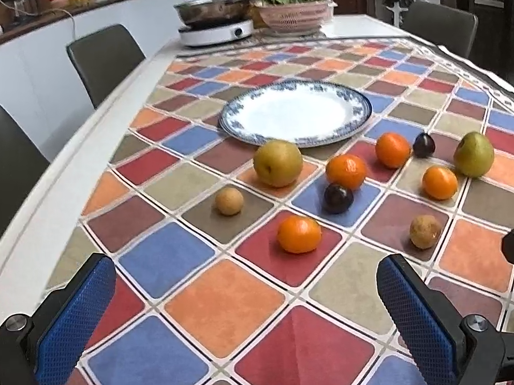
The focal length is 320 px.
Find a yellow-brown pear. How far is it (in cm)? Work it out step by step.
Pixel: (278, 164)
Edge pixels: (253, 164), (303, 164)
Size in pixels = 303 - 253 = 50 px
True size ≈ 5.0 cm
Distance = focal length * true size / size in pixels = 320 * 5.0 / 50 = 32.0 cm
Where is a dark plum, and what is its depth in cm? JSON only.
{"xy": [338, 199], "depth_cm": 27.3}
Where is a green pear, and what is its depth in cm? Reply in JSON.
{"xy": [473, 154], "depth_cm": 26.8}
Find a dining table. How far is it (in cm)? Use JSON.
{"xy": [54, 176], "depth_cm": 41.3}
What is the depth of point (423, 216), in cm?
22.8
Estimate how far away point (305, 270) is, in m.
0.24
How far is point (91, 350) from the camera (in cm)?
19.0
